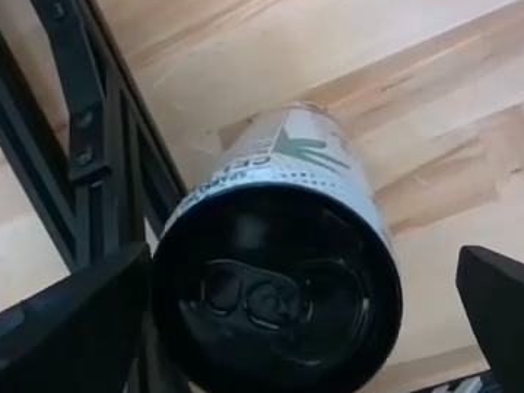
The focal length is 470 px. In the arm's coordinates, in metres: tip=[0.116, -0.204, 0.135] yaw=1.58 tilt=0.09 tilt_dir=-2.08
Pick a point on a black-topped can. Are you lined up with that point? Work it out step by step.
Black-topped can: at (280, 285)
Spot straight below the gripper: (306, 263)
Offset right in the picture ≈ -0.005 m
Offset up in the picture ≈ -0.001 m
Picture right, in the arm's axes = (cos(yaw), sin(yaw)) = (cos(1.58), sin(1.58)) = (-0.009, 1.000)
Picture up, in the arm's axes = (-sin(yaw), cos(yaw)) = (-1.000, -0.009)
Move = offset right · picture right + offset up · picture up = -0.005 · (-0.009, 1.000) + (-0.001) · (-1.000, -0.009) = (0.001, -0.005) m
Goal = tip + move = (0.116, -0.204) + (0.001, -0.005) = (0.117, -0.209) m
Distance to move = √(0.001² + (-0.005)²) = 0.005 m
Lined up (within 0.02 m)? 0.005 < 0.02, so yes
